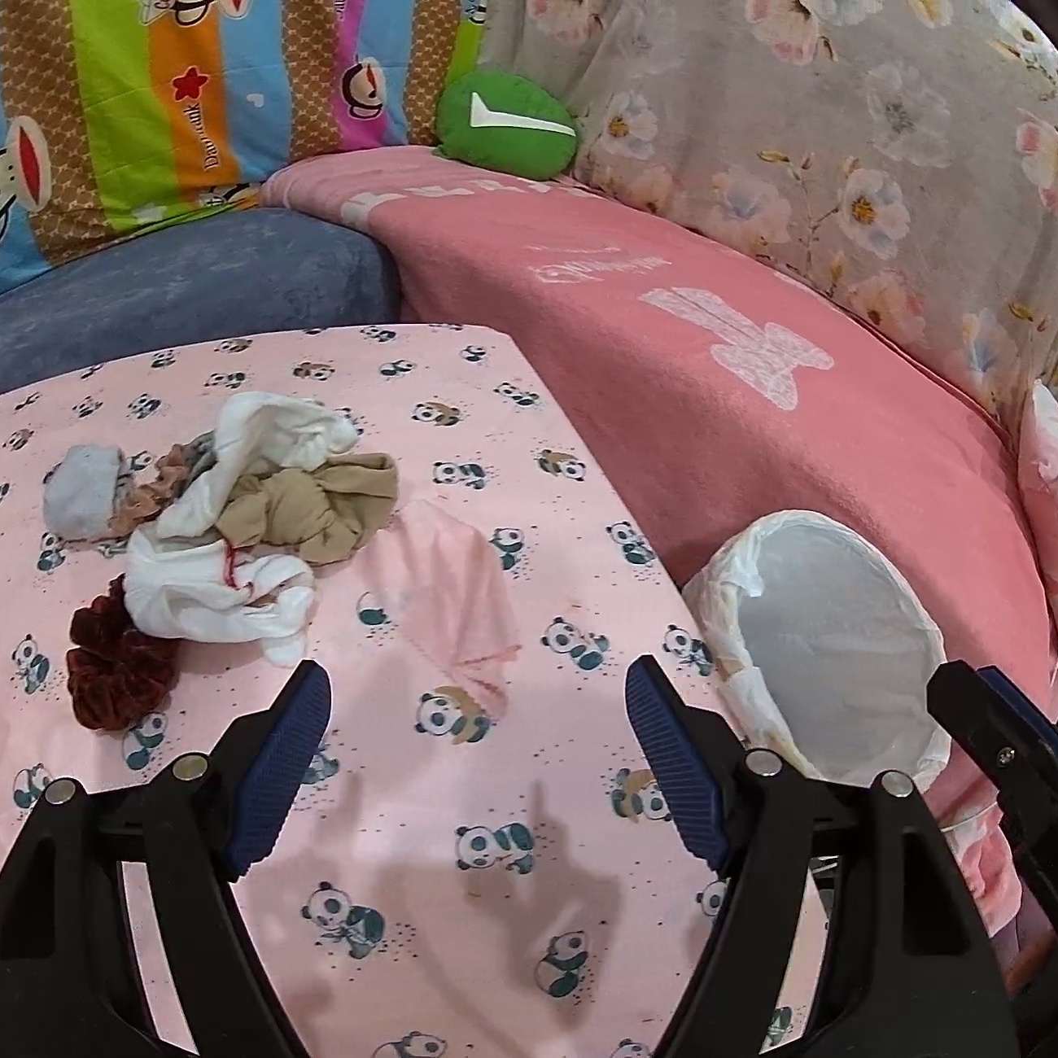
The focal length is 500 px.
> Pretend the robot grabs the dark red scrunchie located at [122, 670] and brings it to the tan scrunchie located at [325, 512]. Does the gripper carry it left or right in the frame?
right
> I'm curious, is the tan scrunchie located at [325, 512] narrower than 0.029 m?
No.
